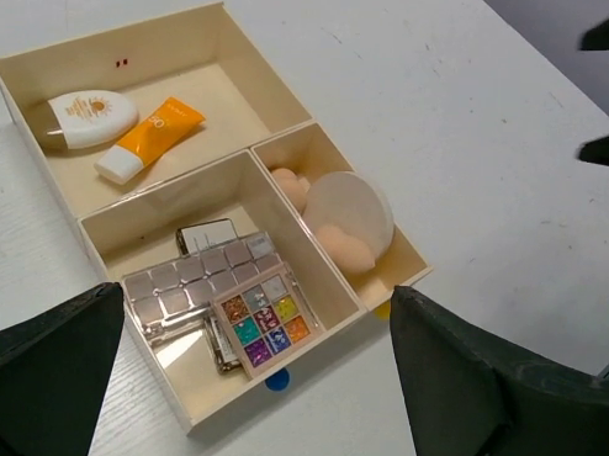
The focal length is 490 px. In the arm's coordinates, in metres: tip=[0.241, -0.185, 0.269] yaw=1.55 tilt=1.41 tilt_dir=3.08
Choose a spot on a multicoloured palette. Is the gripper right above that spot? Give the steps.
Multicoloured palette: pixel (265, 318)
Going straight down, the gripper lands at: (199, 408)
Gap right in the picture ≈ 0.050 m
Gap up in the picture ≈ 0.079 m
Picture right, in the arm's axes = (cos(yaw), sin(yaw)) = (cos(1.55), sin(1.55)) = (0.021, 1.000)
Picture up, in the arm's axes = (-sin(yaw), cos(yaw)) = (-1.000, 0.021)
Move = gap right × picture right + gap up × picture up = 0.050 × (0.021, 1.000) + 0.079 × (-1.000, 0.021) = (-0.078, 0.052) m
Target = tip + move = (0.241, -0.185) + (-0.078, 0.052) = (0.163, -0.133) m
Length of the move = √((-0.078)² + 0.052²) = 0.094 m
Lined up (within 0.02 m)? 0.094 ≥ 0.02, so no
